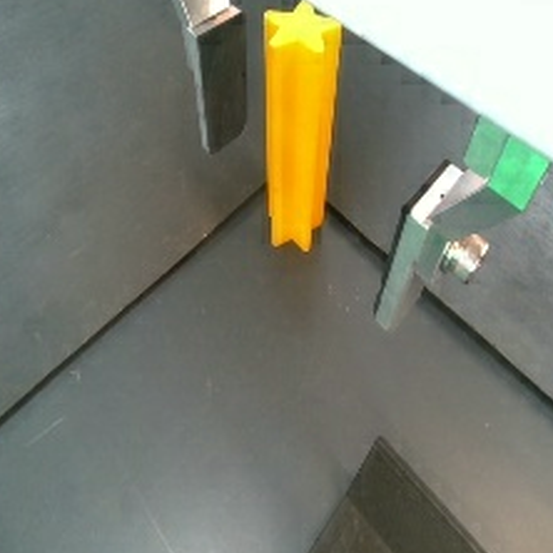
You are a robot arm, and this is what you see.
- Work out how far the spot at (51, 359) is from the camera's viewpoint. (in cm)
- 30.4 cm
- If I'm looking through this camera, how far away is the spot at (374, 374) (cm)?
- 31.1 cm
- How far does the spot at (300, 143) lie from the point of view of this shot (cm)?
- 30.4 cm
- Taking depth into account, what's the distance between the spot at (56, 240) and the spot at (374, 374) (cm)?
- 26.4 cm
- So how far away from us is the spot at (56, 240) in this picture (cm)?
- 30.3 cm
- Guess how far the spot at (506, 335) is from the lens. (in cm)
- 30.3 cm
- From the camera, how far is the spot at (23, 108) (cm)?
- 29.0 cm
